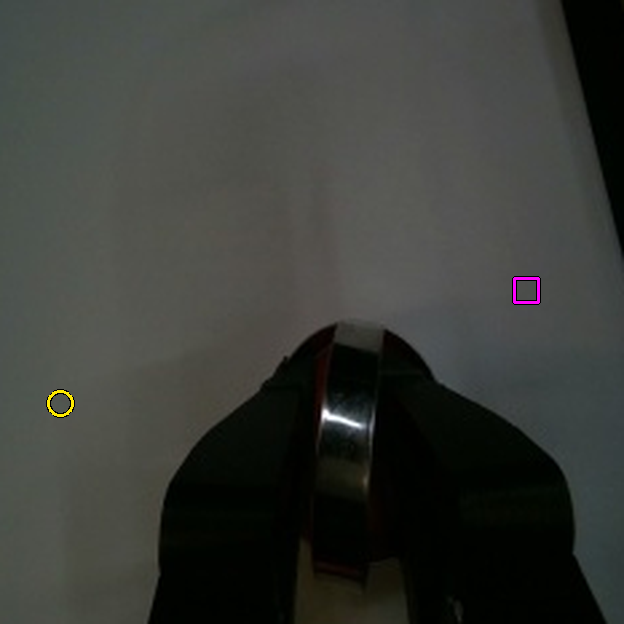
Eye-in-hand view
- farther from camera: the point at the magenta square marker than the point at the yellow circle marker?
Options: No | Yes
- No
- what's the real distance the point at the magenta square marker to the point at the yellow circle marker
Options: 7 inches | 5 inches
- 7 inches
